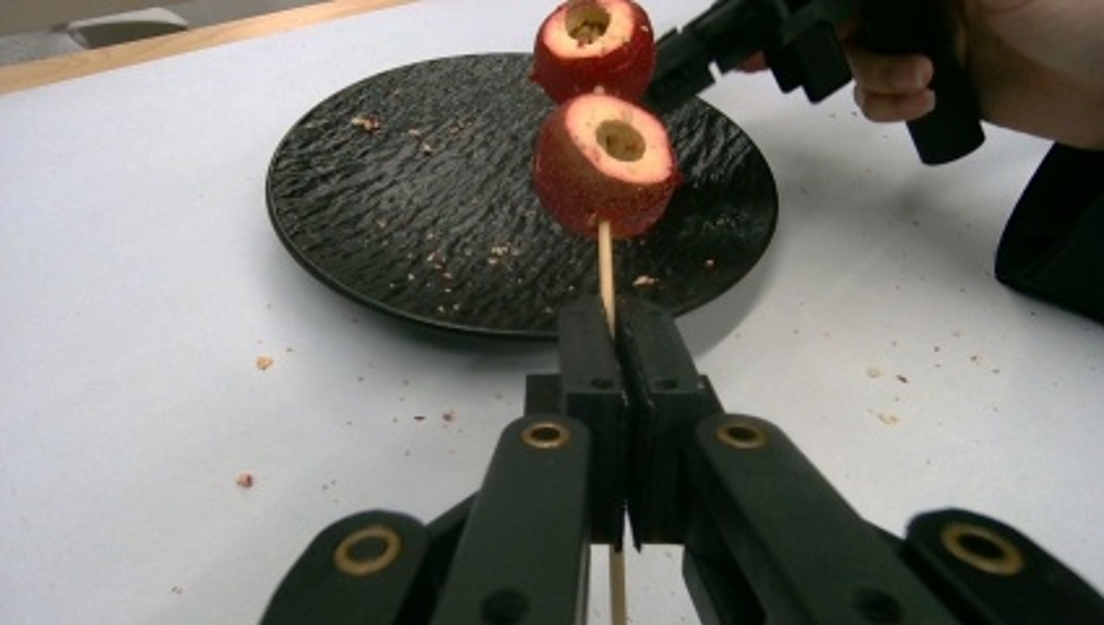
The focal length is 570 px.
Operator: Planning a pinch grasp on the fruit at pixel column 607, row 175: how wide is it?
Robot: 2.5 cm.
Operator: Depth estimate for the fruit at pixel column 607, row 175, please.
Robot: 9.4 cm.
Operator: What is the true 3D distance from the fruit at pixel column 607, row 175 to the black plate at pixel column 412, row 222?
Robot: 14.4 cm.
